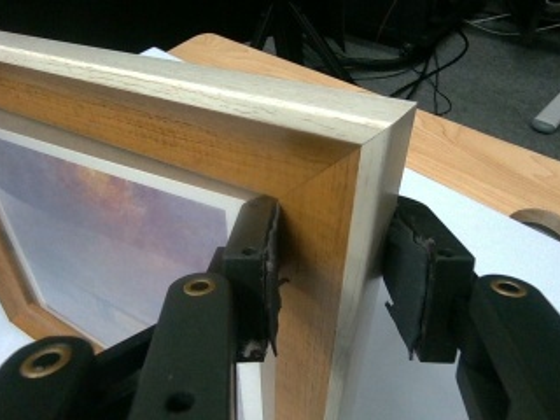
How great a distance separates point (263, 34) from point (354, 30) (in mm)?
370

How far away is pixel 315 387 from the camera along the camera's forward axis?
10.8 cm

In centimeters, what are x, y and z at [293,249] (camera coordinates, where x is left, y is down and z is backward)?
(-0.3, 1.0, -9.3)

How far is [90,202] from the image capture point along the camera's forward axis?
17.4 centimetres

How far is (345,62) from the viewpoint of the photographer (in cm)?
151.0

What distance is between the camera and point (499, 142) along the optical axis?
351 mm

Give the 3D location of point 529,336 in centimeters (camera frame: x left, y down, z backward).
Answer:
(-3.8, 1.9, -5.6)

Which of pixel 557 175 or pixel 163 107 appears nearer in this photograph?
pixel 163 107

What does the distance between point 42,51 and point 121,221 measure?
0.070 metres

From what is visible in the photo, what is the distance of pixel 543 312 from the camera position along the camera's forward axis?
6.1 centimetres

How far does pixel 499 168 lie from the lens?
13.01 inches

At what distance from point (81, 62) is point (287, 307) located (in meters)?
0.092

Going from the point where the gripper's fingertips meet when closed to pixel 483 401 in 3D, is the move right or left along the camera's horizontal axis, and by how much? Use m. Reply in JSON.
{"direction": "right", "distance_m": 0.021}

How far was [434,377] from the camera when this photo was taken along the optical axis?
214 millimetres

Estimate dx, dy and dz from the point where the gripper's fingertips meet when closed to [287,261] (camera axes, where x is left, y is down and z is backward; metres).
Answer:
(0.011, 0.007, 0.016)

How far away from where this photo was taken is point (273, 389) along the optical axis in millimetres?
130

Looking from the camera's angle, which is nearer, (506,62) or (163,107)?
(163,107)

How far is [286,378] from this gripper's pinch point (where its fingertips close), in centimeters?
4.9

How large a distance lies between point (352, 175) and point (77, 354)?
0.057 meters

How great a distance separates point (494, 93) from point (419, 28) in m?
0.367

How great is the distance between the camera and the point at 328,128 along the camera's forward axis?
7.5 cm

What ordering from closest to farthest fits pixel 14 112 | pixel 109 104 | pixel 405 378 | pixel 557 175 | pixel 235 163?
pixel 235 163, pixel 109 104, pixel 14 112, pixel 405 378, pixel 557 175

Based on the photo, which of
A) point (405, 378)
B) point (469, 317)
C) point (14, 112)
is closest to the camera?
point (469, 317)

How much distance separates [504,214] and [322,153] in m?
0.281

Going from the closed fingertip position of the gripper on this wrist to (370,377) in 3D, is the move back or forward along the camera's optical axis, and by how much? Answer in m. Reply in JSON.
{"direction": "forward", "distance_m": 0.109}

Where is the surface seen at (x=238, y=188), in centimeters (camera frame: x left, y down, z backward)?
(1.0, -0.6, -9.8)

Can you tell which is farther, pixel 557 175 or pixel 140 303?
pixel 557 175
